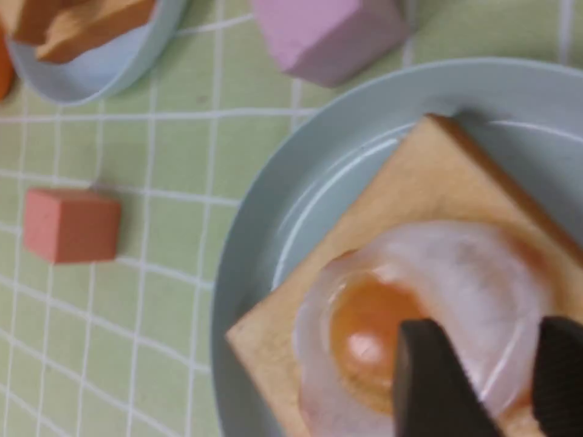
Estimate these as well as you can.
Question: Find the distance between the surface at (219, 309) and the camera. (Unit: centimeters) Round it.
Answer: 22 centimeters.

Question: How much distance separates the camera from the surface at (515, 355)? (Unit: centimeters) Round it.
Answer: 14 centimeters.

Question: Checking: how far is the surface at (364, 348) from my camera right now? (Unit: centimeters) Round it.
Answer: 17 centimeters.

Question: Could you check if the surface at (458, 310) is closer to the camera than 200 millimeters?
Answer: Yes.

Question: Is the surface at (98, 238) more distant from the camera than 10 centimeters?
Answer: Yes.

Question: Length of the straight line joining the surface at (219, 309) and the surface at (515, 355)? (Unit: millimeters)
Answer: 117 millimeters.

